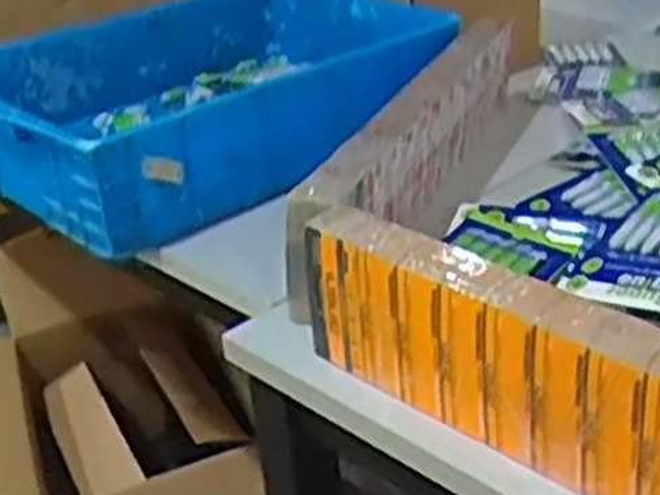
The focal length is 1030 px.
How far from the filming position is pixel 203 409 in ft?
4.725

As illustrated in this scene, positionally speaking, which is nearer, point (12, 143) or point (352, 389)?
point (352, 389)

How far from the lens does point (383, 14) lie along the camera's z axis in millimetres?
1263

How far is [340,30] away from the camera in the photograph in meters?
1.319

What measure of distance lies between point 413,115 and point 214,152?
210mm

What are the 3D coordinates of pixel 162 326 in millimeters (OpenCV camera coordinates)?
(-254, 121, 1596)

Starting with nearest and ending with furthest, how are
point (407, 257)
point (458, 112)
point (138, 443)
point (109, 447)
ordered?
point (407, 257), point (458, 112), point (109, 447), point (138, 443)

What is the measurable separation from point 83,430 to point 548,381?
96.0 centimetres

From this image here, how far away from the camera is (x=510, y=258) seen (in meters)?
0.874

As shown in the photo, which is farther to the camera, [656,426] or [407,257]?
[407,257]

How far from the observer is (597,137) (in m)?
1.029

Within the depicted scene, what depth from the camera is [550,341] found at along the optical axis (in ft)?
1.995

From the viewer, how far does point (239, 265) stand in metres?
0.940

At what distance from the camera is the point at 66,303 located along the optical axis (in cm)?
160.4

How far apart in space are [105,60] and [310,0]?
0.282m

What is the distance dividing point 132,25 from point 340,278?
65.3 centimetres

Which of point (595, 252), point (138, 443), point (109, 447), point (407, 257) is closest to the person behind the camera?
point (407, 257)

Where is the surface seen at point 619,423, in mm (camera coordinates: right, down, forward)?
(171, 104, 599)

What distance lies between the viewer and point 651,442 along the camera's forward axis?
587mm

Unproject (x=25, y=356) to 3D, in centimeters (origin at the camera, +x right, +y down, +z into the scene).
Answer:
(-46.1, 16.5, 159.9)

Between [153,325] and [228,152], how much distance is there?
62.1 cm

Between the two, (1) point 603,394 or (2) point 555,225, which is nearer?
(1) point 603,394

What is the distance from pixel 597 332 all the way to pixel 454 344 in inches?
4.28
